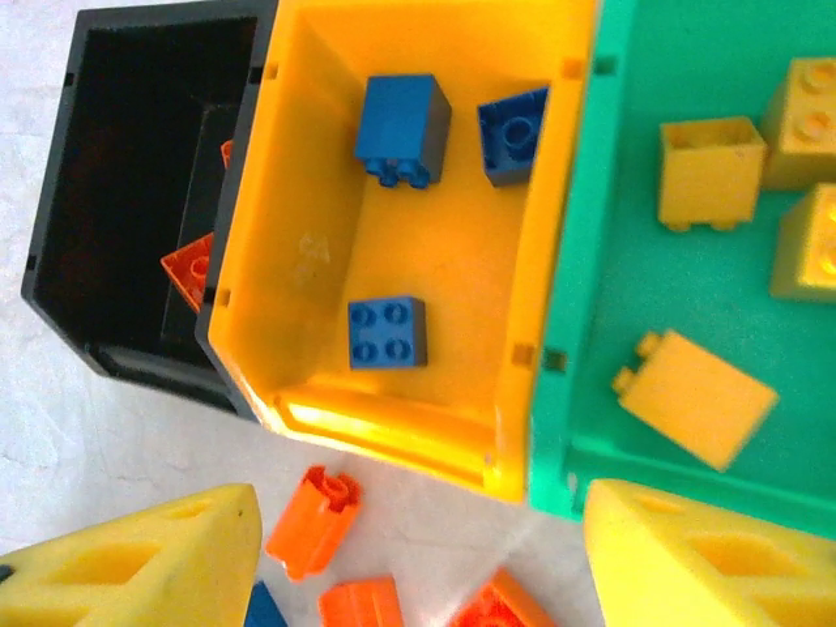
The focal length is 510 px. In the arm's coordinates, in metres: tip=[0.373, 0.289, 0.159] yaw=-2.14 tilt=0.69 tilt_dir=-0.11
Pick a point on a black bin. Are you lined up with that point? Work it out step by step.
Black bin: at (59, 196)
Going straight down, the gripper lands at: (504, 455)
Gap right in the picture ≈ -0.205 m
Gap up in the picture ≈ 0.114 m
Picture right, in the arm's axes = (cos(yaw), sin(yaw)) = (cos(-2.14), sin(-2.14)) = (-0.539, -0.842)
Picture up, in the arm's axes = (-sin(yaw), cos(yaw)) = (0.842, -0.539)
Move = gap right × picture right + gap up × picture up = -0.205 × (-0.539, -0.842) + 0.114 × (0.842, -0.539) = (0.206, 0.111) m
Goal = tip + move = (0.373, 0.289) + (0.206, 0.111) = (0.579, 0.400) m
Length of the move = √(0.206² + 0.111²) = 0.234 m
Lined up (within 0.02 m)? 0.234 ≥ 0.02, so no
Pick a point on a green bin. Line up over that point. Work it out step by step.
Green bin: at (614, 261)
Going straight down, the gripper lands at: (504, 455)
Gap right in the picture ≈ 0.039 m
Gap up in the picture ≈ 0.074 m
Picture right, in the arm's axes = (cos(yaw), sin(yaw)) = (cos(-2.14), sin(-2.14)) = (-0.539, -0.842)
Picture up, in the arm's axes = (-sin(yaw), cos(yaw)) = (0.842, -0.539)
Move = gap right × picture right + gap up × picture up = 0.039 × (-0.539, -0.842) + 0.074 × (0.842, -0.539) = (0.041, -0.073) m
Goal = tip + move = (0.373, 0.289) + (0.041, -0.073) = (0.414, 0.216) m
Length of the move = √(0.041² + (-0.073)²) = 0.084 m
Lined up to begin with (within 0.02 m)? 0.084 ≥ 0.02, so no
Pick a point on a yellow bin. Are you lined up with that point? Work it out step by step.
Yellow bin: at (431, 222)
Going straight down, the gripper lands at: (504, 455)
Gap right in the picture ≈ -0.042 m
Gap up in the picture ≈ 0.101 m
Picture right, in the arm's axes = (cos(yaw), sin(yaw)) = (cos(-2.14), sin(-2.14)) = (-0.539, -0.842)
Picture up, in the arm's axes = (-sin(yaw), cos(yaw)) = (0.842, -0.539)
Move = gap right × picture right + gap up × picture up = -0.042 × (-0.539, -0.842) + 0.101 × (0.842, -0.539) = (0.108, -0.019) m
Goal = tip + move = (0.373, 0.289) + (0.108, -0.019) = (0.481, 0.270) m
Length of the move = √(0.108² + (-0.019)²) = 0.110 m
Lined up (within 0.02 m)? 0.110 ≥ 0.02, so no
